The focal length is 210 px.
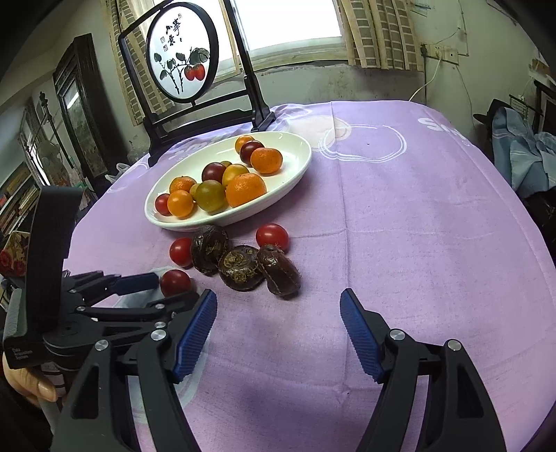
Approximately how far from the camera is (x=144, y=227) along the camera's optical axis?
0.291 metres

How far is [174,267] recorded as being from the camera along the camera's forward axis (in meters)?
0.217

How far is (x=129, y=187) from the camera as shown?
437 mm

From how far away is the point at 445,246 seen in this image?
15.3 centimetres

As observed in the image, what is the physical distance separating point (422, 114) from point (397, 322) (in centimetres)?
47.5

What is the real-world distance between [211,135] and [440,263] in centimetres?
58.0

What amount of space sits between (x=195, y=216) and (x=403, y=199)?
0.252 m

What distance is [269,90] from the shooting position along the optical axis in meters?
0.918

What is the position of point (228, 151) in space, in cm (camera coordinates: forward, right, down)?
(37.3, -9.6, -15.9)

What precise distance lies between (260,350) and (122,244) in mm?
286

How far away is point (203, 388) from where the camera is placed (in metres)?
0.124

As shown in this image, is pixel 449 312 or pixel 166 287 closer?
pixel 449 312

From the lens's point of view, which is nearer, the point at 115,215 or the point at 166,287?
the point at 166,287

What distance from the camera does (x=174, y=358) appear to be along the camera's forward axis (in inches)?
2.50

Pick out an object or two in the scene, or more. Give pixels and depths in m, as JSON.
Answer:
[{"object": "purple-clothed tabletop", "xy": [399, 226], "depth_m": 0.183}]

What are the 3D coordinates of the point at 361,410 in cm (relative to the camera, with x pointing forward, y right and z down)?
(9.3, 5.1, 10.8)

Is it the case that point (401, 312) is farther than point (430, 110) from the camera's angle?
No

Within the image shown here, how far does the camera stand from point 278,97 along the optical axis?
0.942 m
